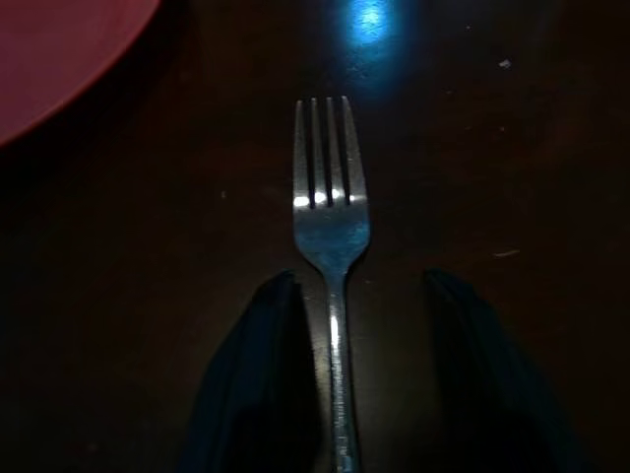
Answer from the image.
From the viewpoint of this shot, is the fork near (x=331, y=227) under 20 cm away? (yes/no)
Yes
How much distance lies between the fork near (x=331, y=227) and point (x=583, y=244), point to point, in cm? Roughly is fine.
7 cm
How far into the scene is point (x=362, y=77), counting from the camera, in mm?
145 mm
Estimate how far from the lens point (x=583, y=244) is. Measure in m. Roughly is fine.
0.12 m
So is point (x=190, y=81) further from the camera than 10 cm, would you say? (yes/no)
Yes
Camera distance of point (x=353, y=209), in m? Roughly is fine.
0.12 m
